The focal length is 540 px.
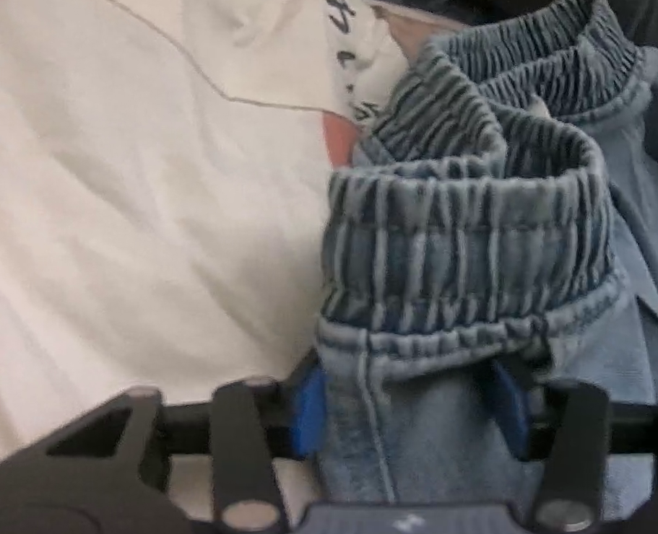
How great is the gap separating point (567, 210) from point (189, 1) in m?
0.149

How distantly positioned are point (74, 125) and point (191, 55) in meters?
0.054

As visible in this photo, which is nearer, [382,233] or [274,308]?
[382,233]

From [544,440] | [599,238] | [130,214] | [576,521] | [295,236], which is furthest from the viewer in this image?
[295,236]

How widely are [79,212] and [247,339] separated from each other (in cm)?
5.9

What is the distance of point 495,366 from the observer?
0.123 m

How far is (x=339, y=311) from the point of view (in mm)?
131

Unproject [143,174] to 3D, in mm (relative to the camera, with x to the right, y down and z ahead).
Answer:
(-55, -26, 149)

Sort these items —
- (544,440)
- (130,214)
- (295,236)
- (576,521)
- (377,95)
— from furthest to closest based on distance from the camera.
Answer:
1. (377,95)
2. (295,236)
3. (130,214)
4. (544,440)
5. (576,521)

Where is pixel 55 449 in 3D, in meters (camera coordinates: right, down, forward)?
(-0.048, 0.032, 0.081)

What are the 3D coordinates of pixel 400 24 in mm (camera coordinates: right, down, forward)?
(35, -129, 262)

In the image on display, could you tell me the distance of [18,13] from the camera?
0.412 ft

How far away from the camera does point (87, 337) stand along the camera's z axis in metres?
0.127

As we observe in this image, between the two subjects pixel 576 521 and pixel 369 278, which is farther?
pixel 369 278

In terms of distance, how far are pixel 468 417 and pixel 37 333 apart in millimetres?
113

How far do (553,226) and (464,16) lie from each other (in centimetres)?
25.5

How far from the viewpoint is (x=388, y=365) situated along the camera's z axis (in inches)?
4.90

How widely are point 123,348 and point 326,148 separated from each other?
11.0cm

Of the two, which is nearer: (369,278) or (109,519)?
(109,519)

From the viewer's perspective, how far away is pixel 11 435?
0.351 feet

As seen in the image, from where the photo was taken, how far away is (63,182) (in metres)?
0.133

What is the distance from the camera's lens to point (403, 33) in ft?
0.847

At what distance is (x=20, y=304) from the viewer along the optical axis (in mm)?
119
